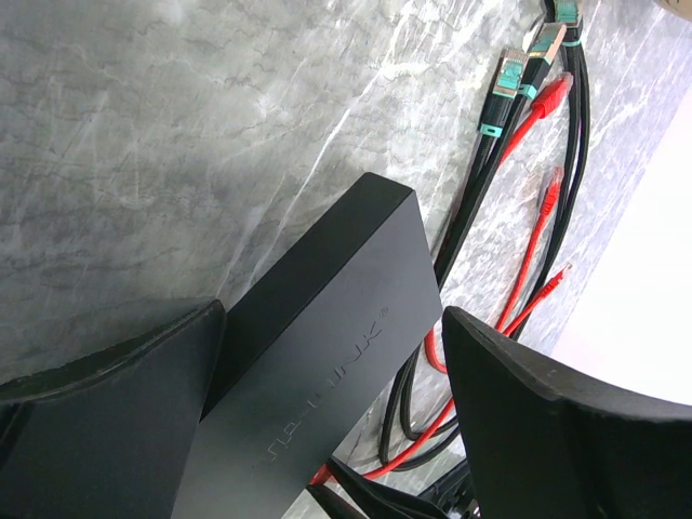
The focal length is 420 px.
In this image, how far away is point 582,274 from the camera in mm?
653

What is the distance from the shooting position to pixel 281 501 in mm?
192

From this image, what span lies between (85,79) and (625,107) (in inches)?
19.90

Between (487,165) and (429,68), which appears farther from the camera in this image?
(487,165)

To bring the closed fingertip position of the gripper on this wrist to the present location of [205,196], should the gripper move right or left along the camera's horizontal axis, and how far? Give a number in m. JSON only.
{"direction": "left", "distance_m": 0.037}

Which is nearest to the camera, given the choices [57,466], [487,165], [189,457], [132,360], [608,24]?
[57,466]

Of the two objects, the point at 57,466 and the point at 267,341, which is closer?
the point at 57,466

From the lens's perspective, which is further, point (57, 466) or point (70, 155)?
point (70, 155)

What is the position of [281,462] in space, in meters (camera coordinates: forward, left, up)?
(0.179, 0.027, -0.085)

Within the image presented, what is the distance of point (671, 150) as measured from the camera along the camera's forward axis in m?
0.70

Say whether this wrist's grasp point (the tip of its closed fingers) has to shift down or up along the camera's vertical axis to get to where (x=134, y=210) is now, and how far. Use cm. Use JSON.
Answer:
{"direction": "up", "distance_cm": 3.2}

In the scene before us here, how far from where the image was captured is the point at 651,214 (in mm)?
716

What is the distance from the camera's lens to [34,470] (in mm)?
64

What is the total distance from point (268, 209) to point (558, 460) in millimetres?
115

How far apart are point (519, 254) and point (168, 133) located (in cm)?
33.6

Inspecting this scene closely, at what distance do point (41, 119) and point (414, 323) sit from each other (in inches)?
6.72

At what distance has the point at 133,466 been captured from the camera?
0.09m

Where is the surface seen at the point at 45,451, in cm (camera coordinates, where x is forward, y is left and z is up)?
(6.6, 4.7, -3.0)

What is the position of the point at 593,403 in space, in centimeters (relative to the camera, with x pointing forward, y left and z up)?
(6.6, -3.9, -2.2)

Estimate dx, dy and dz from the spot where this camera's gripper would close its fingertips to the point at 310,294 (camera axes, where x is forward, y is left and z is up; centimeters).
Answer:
(0.1, 0.6, 0.6)

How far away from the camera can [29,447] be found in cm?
6.2

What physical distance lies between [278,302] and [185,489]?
70 mm

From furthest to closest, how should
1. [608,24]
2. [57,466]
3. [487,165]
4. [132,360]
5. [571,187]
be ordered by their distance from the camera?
[571,187] > [608,24] > [487,165] > [132,360] > [57,466]

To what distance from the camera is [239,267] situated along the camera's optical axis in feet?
0.50

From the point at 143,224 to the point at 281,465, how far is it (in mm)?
118

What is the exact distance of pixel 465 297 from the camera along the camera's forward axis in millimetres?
327

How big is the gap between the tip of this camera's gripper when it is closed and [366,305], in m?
0.03
